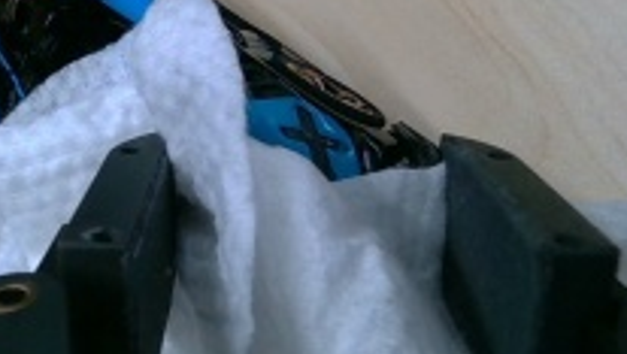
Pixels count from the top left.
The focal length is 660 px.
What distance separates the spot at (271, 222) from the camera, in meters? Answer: 0.090
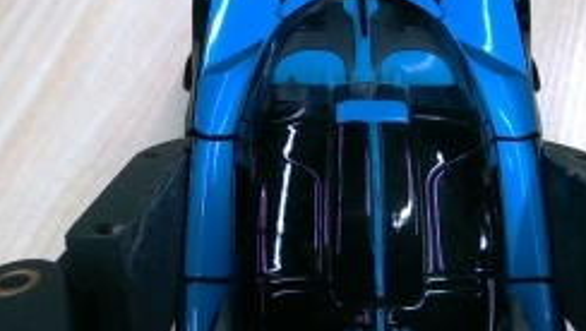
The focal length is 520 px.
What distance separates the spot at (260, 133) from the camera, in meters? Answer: 0.083
